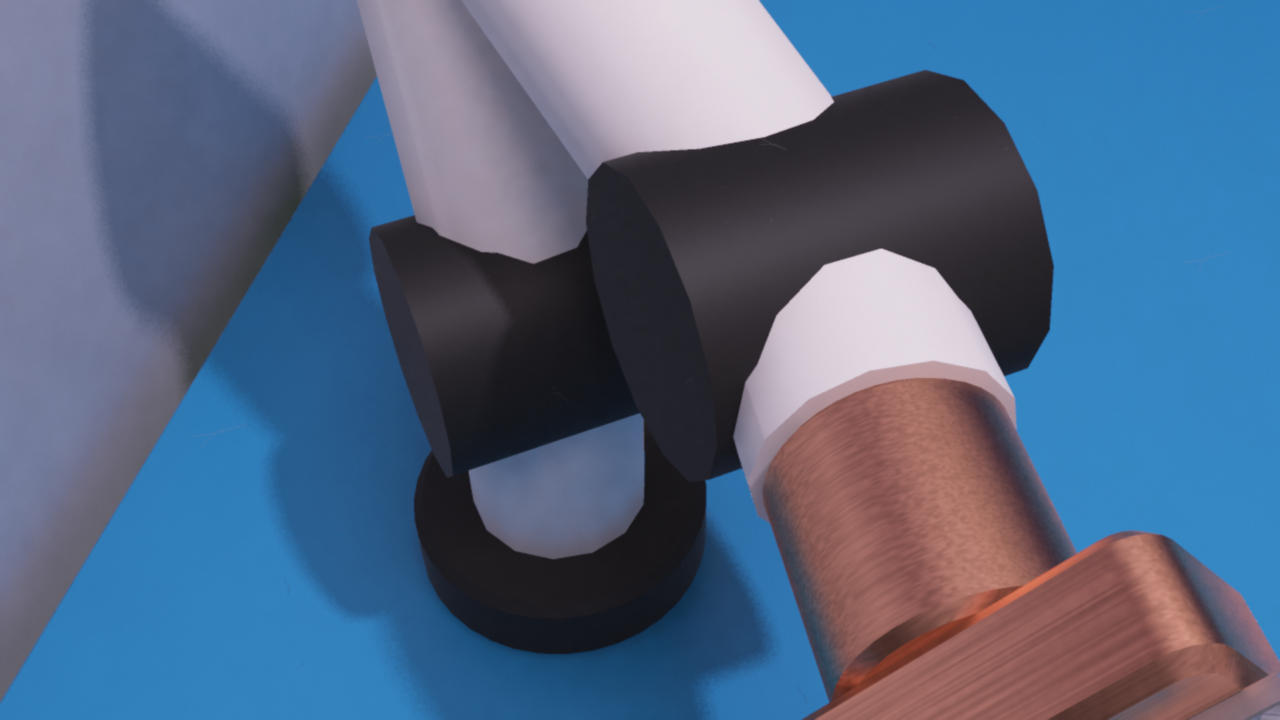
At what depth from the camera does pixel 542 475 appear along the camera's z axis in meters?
0.56

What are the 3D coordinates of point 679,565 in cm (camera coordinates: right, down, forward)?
(1.6, 8.3, 59.9)

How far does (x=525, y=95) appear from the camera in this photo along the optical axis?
1.582ft

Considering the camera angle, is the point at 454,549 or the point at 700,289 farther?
the point at 454,549

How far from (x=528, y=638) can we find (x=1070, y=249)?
0.36 m

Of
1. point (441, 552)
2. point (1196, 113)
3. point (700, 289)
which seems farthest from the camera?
point (1196, 113)

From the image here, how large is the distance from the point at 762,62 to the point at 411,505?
320 mm

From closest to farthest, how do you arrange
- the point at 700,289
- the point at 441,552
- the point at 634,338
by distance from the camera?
the point at 700,289 < the point at 634,338 < the point at 441,552

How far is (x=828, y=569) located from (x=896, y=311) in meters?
0.07

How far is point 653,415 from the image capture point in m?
0.44

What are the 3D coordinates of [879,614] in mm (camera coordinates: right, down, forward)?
(52, 55, 322)

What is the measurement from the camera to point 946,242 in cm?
38.9

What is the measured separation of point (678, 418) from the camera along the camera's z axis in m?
0.41

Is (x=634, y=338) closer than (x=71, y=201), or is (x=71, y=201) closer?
(x=634, y=338)

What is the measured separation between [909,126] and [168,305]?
17.31 inches

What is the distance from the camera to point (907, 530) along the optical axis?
328 millimetres

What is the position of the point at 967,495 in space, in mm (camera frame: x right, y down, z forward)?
(74, 30, 332)

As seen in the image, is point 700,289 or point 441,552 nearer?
point 700,289

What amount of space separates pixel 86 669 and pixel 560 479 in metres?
0.22

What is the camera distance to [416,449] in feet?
2.23

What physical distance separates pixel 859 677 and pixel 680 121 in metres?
0.16

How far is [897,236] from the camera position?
0.39 m

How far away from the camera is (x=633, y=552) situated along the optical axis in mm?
597
